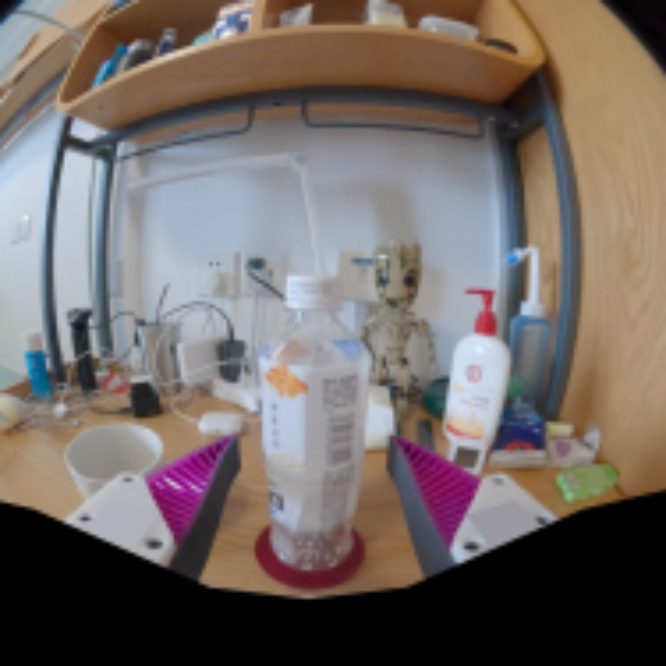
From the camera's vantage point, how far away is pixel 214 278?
0.545 metres

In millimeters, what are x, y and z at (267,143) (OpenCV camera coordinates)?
(-118, -356, 495)

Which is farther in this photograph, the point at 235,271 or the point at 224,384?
the point at 235,271

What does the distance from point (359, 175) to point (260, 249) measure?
22.7 cm

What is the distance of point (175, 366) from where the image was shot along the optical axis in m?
0.471

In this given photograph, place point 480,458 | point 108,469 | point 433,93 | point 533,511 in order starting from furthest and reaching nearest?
point 433,93 → point 480,458 → point 108,469 → point 533,511

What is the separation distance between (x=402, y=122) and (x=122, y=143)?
630 mm

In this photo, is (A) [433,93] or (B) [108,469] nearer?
(B) [108,469]

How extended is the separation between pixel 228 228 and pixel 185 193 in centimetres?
12.8

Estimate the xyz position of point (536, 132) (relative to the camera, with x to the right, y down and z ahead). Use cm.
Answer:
(35.5, -32.6, 34.2)

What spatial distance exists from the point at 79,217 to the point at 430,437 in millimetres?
885

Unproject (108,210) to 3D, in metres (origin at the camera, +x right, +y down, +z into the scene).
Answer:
(-0.497, -0.268, 0.512)

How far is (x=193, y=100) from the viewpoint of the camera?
362 mm

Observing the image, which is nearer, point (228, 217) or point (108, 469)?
point (108, 469)

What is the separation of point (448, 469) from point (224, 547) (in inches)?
7.76

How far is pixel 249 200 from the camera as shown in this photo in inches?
20.52

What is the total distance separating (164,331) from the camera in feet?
1.472

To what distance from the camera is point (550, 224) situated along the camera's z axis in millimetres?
377

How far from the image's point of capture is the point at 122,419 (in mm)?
373

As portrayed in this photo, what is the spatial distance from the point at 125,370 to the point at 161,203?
0.359m

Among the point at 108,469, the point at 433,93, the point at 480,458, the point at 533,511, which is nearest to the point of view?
the point at 533,511

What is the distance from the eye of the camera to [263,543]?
8.00 inches

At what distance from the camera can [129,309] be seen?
23.00 inches
